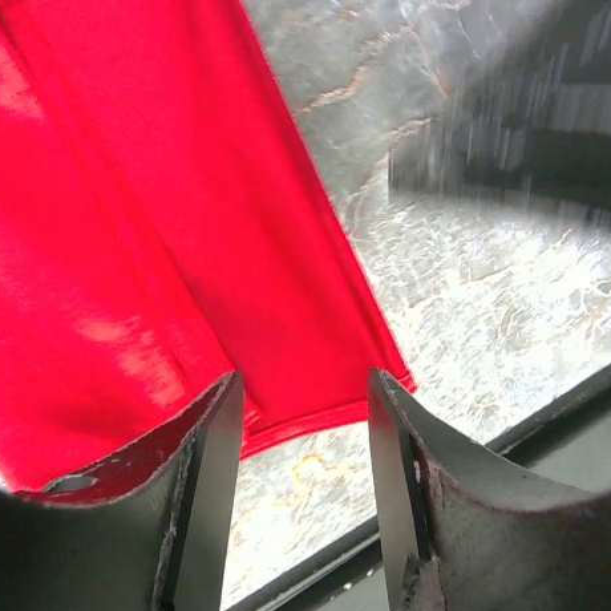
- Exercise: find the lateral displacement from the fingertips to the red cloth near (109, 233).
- 7.0 cm left.
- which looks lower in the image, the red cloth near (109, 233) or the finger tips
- The finger tips.
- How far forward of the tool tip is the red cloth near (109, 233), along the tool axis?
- 6.2 cm.
